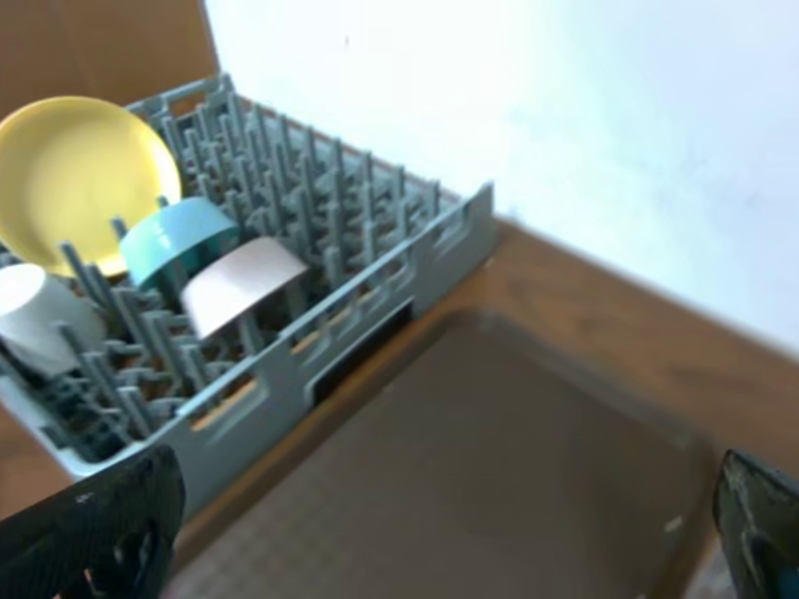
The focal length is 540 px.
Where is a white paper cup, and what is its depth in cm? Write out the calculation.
Position in the image: (22, 300)
Opposite edges: (1, 270), (75, 357)
Size in the image = sqrt((75 - 1)^2 + (357 - 270)^2) = 114 px
Actual size: about 9.7 cm
Depth = focal length * actual size / size in the image = 540 * 9.7 / 114 = 45.9 cm
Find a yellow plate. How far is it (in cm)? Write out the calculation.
Position in the image: (77, 165)
Opposite edges: (18, 255), (125, 111)
Size in the image = sqrt((125 - 18)^2 + (255 - 111)^2) = 179 px
Actual size: about 18.0 cm
Depth = focal length * actual size / size in the image = 540 * 18.0 / 179 = 54.3 cm
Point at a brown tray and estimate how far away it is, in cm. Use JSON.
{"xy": [506, 483], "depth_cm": 45.0}
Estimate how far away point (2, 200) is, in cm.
50.9
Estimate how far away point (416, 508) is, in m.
0.433
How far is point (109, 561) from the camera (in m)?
0.077
